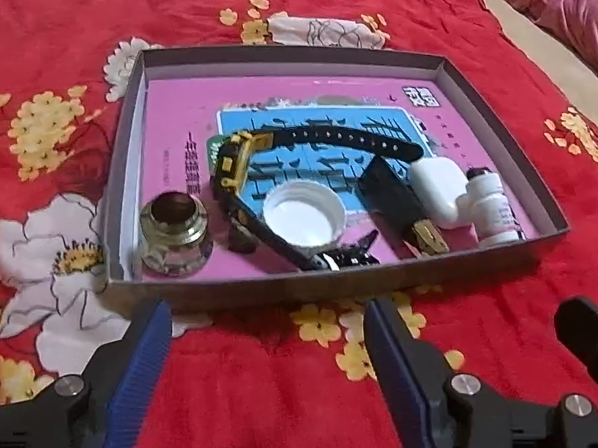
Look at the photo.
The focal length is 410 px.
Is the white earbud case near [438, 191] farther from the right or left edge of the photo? Left
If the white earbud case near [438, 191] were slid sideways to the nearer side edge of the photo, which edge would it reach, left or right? Right
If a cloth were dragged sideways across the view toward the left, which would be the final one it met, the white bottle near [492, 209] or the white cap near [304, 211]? The white cap
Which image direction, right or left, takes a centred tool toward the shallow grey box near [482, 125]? Right
